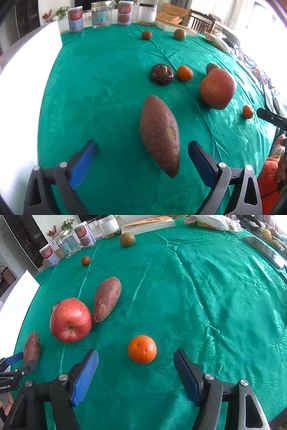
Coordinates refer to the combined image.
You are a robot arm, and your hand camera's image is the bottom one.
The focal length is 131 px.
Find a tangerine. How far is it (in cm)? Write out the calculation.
Location: (142, 349)
Endpoints: (127, 349), (157, 349)
Size in the image = 157 − 127 = 30 px
True size ≈ 3.3 cm
Depth = focal length × true size ÷ size in the image = 131 × 3.3 ÷ 30 = 14.4 cm
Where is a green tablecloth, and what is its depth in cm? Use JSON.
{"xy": [196, 290], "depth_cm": 19.2}
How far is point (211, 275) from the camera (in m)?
0.201
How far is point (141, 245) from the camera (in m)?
0.348
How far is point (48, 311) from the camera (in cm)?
29.3
